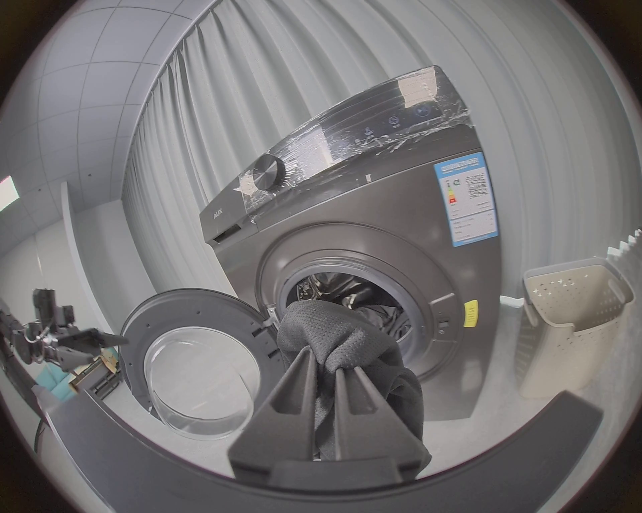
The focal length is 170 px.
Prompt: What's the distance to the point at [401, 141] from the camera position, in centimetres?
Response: Roughly 17.6 cm from the viewpoint.

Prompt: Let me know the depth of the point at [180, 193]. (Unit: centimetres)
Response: I'd say 123.6 cm.

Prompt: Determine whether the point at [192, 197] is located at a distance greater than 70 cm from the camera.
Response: yep

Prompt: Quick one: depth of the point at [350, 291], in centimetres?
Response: 67.1 cm from the camera.

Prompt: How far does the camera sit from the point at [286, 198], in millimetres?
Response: Roughly 274 mm.

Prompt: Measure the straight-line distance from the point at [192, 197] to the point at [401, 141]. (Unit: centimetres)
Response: They're about 154.0 cm apart.

